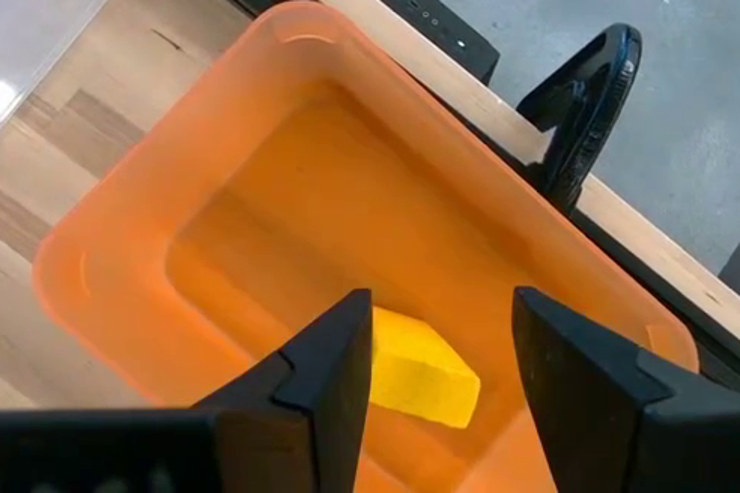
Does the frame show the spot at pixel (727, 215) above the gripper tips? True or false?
true

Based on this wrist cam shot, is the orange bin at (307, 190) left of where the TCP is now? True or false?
true

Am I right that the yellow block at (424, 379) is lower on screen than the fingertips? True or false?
true

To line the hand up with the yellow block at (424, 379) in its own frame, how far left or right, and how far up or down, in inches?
0.2 in left / 1.0 in down

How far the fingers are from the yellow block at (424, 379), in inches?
roughly 1.1 in

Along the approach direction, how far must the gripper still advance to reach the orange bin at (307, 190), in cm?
roughly 11.6 cm

